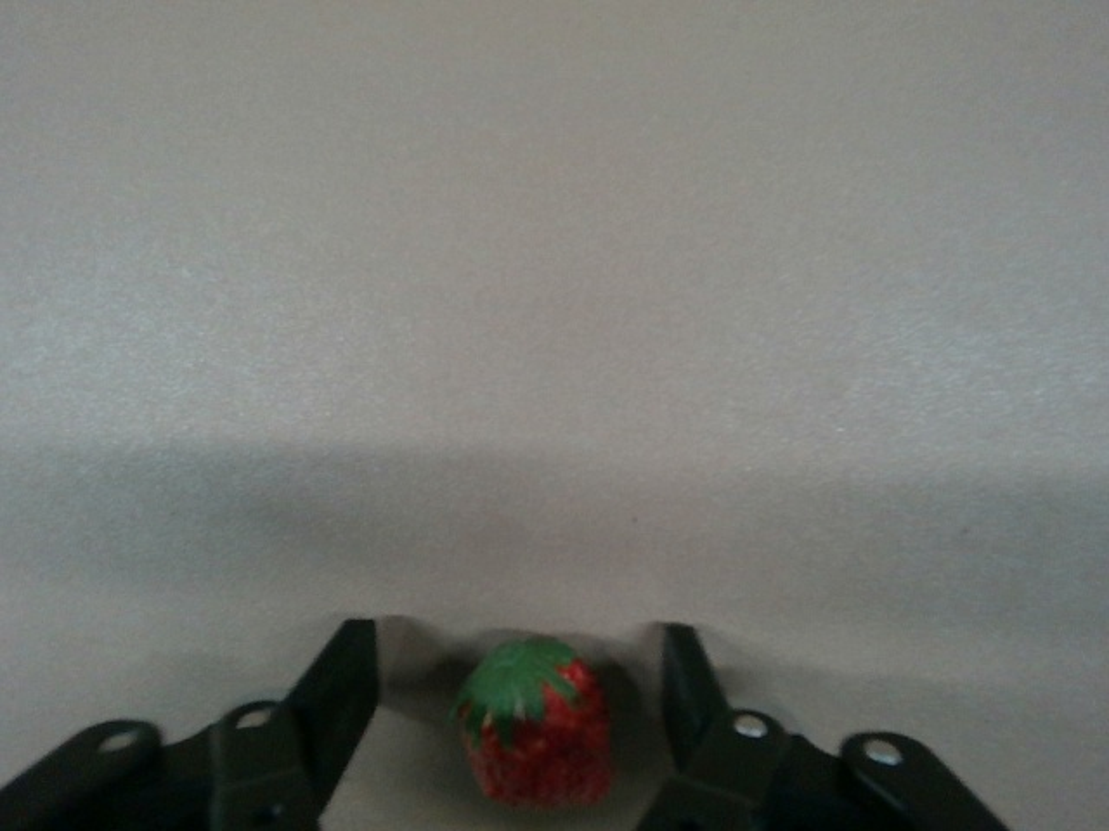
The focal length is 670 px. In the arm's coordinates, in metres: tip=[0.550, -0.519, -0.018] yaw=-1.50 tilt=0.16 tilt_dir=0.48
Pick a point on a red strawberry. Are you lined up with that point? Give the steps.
Red strawberry: at (532, 710)
Where the gripper would land: (517, 676)
Error right in the picture ≈ 0.008 m
Error up in the picture ≈ 0.004 m
Picture right, in the arm's axes = (cos(yaw), sin(yaw)) = (cos(-1.50), sin(-1.50)) = (0.071, -0.997)
Picture up, in the arm's axes = (-sin(yaw), cos(yaw)) = (0.997, 0.071)
Move = error right * picture right + error up * picture up = 0.008 * (0.071, -0.997) + 0.004 * (0.997, 0.071) = (0.005, -0.008) m
New position = tip + move = (0.550, -0.519) + (0.005, -0.008) = (0.555, -0.527) m
Length of the move = sqrt(0.005^2 + (-0.008)^2) = 0.009 m
Lined up (within 0.02 m)? 0.009 < 0.02, so yes
